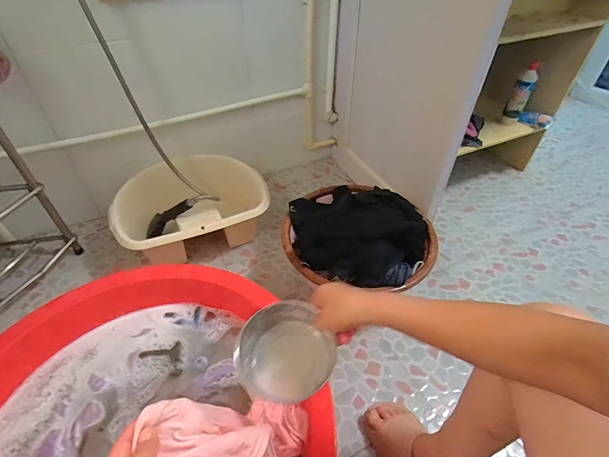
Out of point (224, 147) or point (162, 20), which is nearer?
point (162, 20)

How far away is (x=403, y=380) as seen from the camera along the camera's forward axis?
2.620 ft

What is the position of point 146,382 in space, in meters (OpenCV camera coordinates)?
(-0.326, 0.316, 0.695)

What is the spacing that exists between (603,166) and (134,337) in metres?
1.898

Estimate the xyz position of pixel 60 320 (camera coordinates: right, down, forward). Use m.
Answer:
(-0.525, 0.198, 0.728)

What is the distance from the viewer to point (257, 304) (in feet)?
2.426

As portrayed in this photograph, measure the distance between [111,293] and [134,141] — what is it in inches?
20.10

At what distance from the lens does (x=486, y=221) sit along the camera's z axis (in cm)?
118.2

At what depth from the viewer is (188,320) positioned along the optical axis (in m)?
0.800

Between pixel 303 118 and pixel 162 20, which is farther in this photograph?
pixel 303 118

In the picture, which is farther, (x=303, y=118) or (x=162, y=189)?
(x=303, y=118)

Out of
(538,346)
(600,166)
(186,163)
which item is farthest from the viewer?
(600,166)

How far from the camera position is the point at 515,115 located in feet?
4.050

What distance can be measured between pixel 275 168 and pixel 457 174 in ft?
2.380

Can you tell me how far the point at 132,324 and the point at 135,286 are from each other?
87 millimetres

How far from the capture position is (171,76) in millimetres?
983

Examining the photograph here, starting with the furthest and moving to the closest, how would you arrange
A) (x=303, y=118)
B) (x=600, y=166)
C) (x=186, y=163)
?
(x=600, y=166)
(x=303, y=118)
(x=186, y=163)

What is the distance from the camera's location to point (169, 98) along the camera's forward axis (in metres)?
1.017

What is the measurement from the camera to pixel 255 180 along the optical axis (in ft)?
3.646

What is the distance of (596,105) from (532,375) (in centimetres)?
240.3

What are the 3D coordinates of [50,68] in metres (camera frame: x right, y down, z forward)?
(-0.660, -0.417, 0.878)

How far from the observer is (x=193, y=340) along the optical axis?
0.764 meters

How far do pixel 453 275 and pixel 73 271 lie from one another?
1.126 metres
